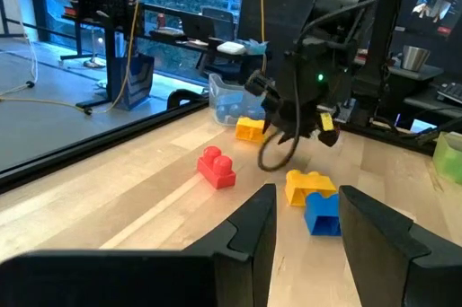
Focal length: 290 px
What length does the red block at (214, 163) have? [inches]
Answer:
Probably 2.6 in.
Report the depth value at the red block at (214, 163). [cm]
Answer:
Estimated at 41.7 cm.
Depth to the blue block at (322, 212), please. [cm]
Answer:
It's about 35.9 cm away.
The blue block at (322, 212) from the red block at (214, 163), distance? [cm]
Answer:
They're about 16.6 cm apart.
